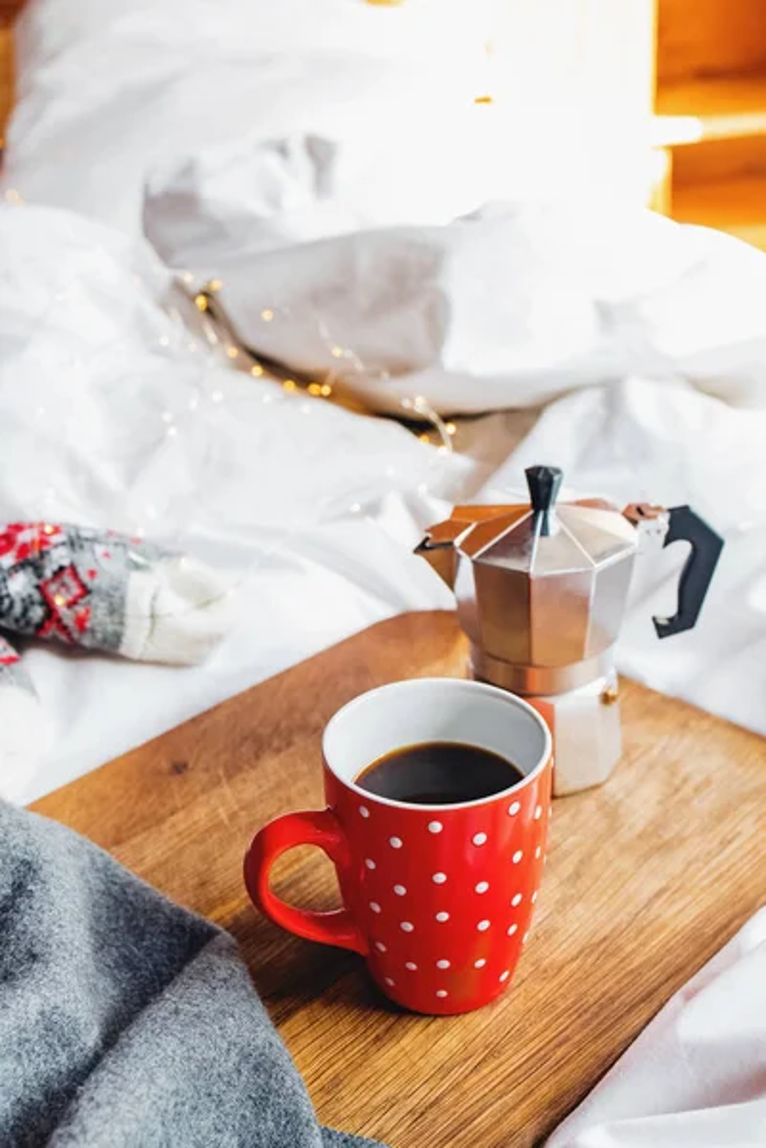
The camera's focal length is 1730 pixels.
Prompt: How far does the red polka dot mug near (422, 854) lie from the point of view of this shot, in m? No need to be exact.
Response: 0.63 m

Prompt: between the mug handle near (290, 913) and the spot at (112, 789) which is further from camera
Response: the spot at (112, 789)

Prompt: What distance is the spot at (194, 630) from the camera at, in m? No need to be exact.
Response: 0.93 m

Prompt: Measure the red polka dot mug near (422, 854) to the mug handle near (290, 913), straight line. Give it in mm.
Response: 68 mm

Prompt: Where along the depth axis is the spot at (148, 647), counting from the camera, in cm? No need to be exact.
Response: 93 cm

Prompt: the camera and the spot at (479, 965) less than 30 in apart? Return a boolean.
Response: true

